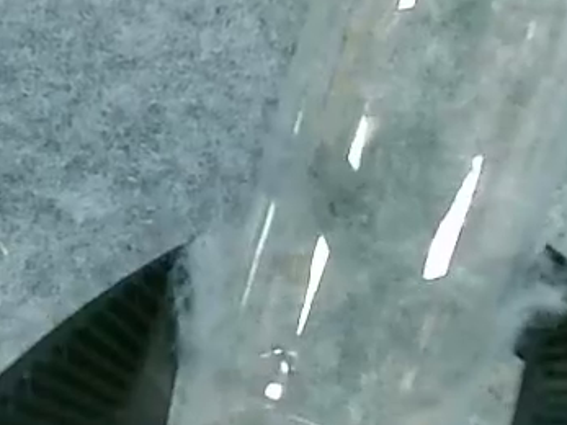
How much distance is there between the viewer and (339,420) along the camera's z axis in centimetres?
13.1

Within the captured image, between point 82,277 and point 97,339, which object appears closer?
point 97,339

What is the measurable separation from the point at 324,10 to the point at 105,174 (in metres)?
0.048

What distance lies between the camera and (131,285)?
0.384 ft

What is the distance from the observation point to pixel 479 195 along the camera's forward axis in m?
0.121

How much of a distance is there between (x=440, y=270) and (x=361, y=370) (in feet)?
0.071

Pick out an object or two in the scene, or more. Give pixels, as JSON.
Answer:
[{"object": "clear bottle", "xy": [412, 178]}]

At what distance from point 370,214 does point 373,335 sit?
2.1cm

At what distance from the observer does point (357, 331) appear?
12.7 centimetres

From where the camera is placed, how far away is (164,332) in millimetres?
113

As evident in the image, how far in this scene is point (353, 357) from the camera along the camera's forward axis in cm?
12.8

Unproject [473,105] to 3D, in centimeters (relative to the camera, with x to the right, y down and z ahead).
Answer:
(3.0, -1.7, 11.8)

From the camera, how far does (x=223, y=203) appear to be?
131 millimetres

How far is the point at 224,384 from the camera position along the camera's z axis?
0.132 metres

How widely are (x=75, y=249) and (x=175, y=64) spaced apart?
0.127 feet

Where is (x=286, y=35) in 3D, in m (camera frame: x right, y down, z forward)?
(0.001, -0.030, 0.125)
